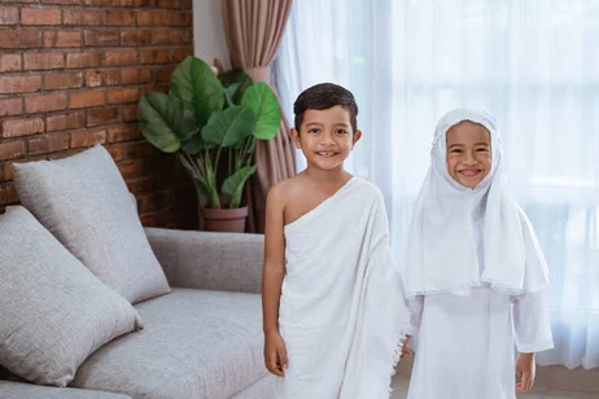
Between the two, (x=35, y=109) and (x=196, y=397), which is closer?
(x=196, y=397)

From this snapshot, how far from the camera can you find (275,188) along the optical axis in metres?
2.49

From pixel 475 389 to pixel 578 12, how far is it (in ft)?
6.47

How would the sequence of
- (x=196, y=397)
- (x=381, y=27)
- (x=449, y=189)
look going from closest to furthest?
(x=449, y=189) < (x=196, y=397) < (x=381, y=27)

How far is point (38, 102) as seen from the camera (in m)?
3.63

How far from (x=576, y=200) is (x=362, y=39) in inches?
44.5

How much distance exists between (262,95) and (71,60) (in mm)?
820

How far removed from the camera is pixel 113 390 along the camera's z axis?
2.81 m

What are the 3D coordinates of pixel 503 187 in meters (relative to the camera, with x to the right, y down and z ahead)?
(0.50, -0.03, 2.46)

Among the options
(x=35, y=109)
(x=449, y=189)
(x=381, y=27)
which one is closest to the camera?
(x=449, y=189)

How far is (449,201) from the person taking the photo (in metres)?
2.47

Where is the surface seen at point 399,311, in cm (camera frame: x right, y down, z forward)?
(25, 28, 251)

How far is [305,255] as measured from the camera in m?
2.47

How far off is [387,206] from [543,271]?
1928mm

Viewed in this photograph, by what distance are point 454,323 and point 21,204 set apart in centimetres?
160

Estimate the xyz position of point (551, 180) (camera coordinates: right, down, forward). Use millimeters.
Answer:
(1006, -75, 4027)

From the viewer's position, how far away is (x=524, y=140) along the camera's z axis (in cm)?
405

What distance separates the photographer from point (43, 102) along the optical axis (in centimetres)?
366

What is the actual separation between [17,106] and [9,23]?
29cm

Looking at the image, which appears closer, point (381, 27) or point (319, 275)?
point (319, 275)

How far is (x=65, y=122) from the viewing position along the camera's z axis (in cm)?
378

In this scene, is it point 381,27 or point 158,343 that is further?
point 381,27

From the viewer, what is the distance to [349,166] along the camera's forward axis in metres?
4.42
